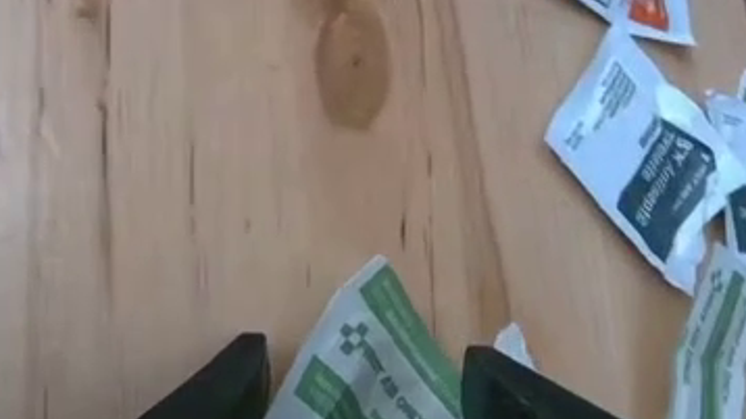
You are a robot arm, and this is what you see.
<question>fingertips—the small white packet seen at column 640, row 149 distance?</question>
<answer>The fingertips are 116mm from the small white packet seen at column 640, row 149.</answer>
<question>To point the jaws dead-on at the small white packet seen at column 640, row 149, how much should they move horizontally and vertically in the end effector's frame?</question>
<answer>The in-plane displacement from the gripper axis to the small white packet seen at column 640, row 149 amounts to 77mm right and 24mm up.</answer>
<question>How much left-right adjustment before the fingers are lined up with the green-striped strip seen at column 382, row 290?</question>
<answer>From here, 2mm right.</answer>
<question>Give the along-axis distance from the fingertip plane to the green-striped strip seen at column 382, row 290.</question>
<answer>The green-striped strip seen at column 382, row 290 is 19mm ahead.</answer>
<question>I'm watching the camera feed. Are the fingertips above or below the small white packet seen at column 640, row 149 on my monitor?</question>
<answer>In the photo, the fingertips are below the small white packet seen at column 640, row 149.</answer>
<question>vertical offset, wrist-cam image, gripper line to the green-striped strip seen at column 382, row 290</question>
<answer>Approximately 9mm up.</answer>
